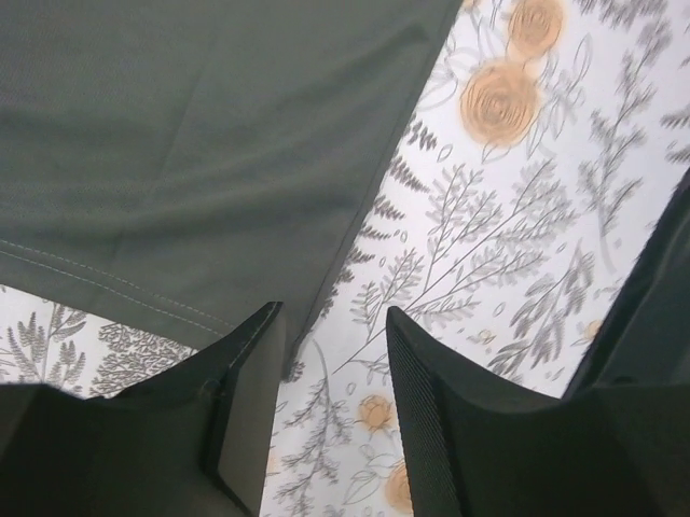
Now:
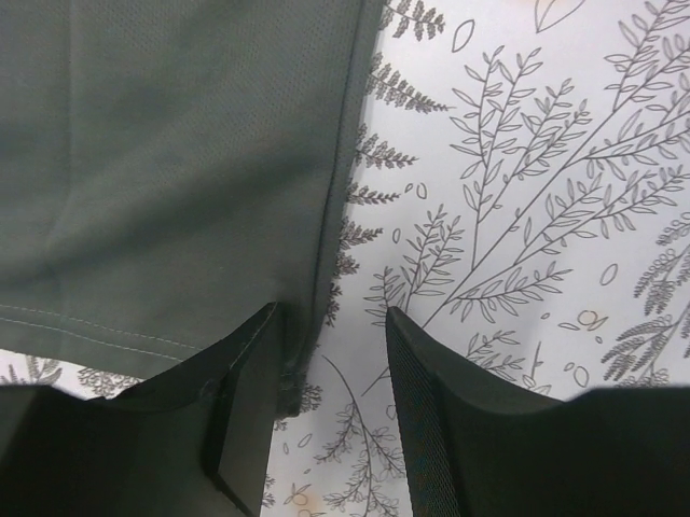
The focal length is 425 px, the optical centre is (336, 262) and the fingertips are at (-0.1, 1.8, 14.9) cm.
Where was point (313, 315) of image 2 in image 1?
[314, 307]
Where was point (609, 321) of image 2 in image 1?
[495, 339]
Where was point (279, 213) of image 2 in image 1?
[312, 232]
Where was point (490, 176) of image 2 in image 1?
[444, 236]
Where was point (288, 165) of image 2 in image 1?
[329, 201]
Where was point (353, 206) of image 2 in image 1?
[360, 237]
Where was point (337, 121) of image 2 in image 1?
[369, 182]
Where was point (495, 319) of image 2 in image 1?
[431, 328]
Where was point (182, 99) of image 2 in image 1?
[268, 140]
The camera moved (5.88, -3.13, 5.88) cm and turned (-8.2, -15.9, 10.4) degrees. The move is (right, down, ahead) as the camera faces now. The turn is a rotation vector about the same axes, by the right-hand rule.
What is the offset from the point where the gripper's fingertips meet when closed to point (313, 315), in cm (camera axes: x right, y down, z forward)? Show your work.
Match in image 1: (314, 307)
Lens distortion: small
Without the rotation = (314, 307) rotated by (8.2, 15.9, -10.4) degrees = (436, 239)
Disparity in x = 436 - 313 = 123 px
Pixels from centre = 436 - 336 = 100 px
Depth = (focal length * move right - pixels from centre * move ahead) / disparity = (425 * 5.88 - 100 * 5.88) / 123 = (2499 - 588) / 123 = 1911 / 123 = 15.5 cm
Right of the camera = (x - centre x) * depth / focal length = (313 - 336) * 15.5 / 425 = -0.8 cm
Down from the camera = (y - centre y) * depth / focal length = (315 - 262) * 15.5 / 425 = 1.9 cm
From the fingertips = (right, down, depth) - fingertips = (-0.8, 1.9, 15.5) - (-0.1, 1.8, 14.9) = (-0.7, 0.1, 0.6) cm
Between the fingers? yes
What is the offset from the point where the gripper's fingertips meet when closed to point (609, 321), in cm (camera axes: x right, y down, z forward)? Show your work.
Match in image 1: (495, 339)
Lens distortion: small
Without the rotation = (495, 339) rotated by (8.2, 15.9, -10.4) degrees = (654, 239)
Disparity in y = 239 - 321 = -82 px
Pixels from centre = 239 - 262 = -23 px
Depth = (focal length * move down - pixels from centre * move ahead) / disparity = (425 * (-3.13) - (-23) * 5.88) / (-82) = (-1330.25 - (-135.24)) / (-82) = -1195.01 / (-82) = 14.6 cm
Right of the camera = (x - centre x) * depth / focal length = (609 - 336) * 14.6 / 425 = 9.4 cm
Down from the camera = (y - centre y) * depth / focal length = (321 - 262) * 14.6 / 425 = 2.0 cm
From the fingertips = (right, down, depth) - fingertips = (9.4, 2.0, 14.6) - (-0.1, 1.8, 14.9) = (9.5, 0.2, -0.3) cm
Between the fingers? no
